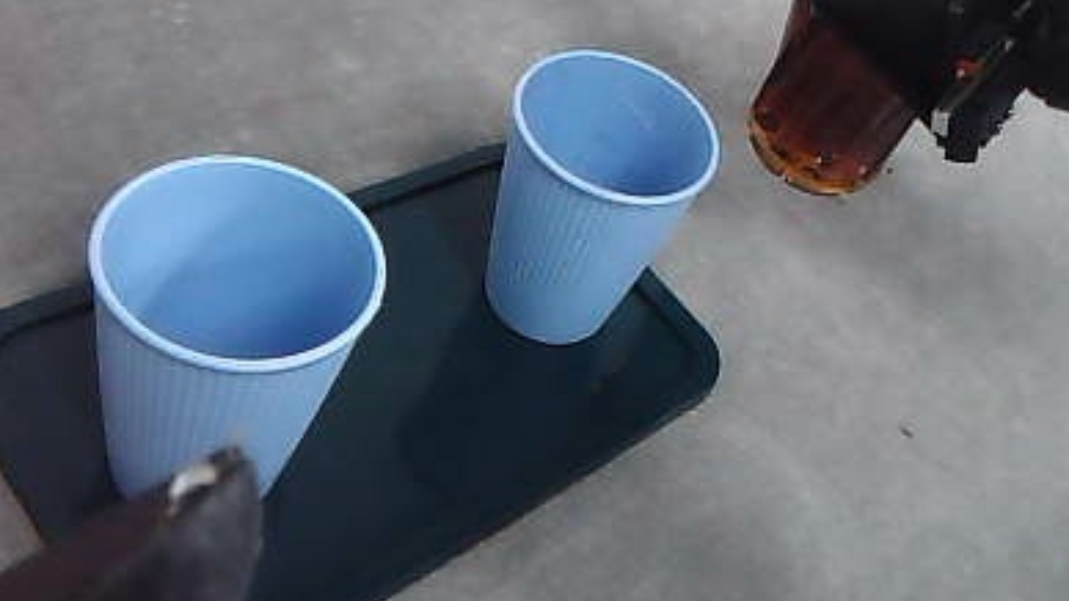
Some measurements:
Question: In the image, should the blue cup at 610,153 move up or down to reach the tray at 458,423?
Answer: down

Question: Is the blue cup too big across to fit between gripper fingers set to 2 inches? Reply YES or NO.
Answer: YES

